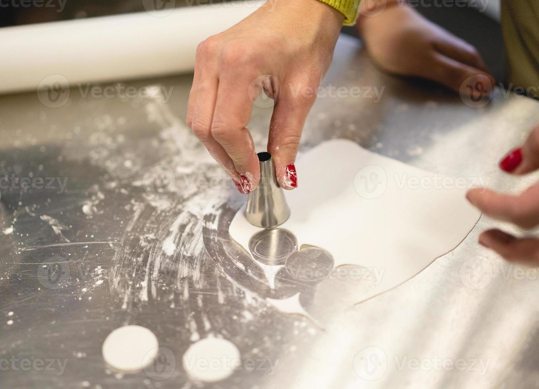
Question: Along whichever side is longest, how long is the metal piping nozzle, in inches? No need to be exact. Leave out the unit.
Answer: 2

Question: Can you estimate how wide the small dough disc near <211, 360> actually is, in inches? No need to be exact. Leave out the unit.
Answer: 1

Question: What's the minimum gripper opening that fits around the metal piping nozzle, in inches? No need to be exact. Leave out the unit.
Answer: 1

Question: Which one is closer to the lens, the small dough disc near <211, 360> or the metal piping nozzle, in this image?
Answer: small dough disc

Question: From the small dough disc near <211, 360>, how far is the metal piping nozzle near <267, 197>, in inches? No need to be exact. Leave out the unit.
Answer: 4

